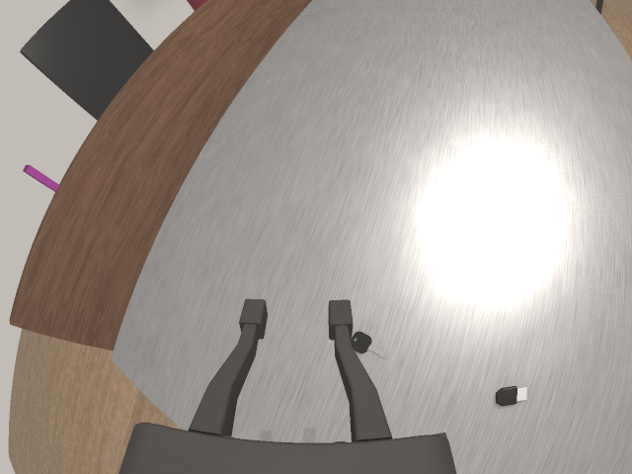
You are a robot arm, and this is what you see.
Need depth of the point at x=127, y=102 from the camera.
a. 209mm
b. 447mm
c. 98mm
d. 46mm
b. 447mm
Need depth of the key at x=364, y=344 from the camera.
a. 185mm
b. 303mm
b. 303mm
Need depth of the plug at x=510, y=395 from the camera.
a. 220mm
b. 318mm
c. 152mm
a. 220mm
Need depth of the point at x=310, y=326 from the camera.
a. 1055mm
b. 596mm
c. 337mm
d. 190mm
c. 337mm
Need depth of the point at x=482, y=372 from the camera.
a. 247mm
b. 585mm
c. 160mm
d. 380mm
a. 247mm
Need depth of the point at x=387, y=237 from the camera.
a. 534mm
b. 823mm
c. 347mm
c. 347mm
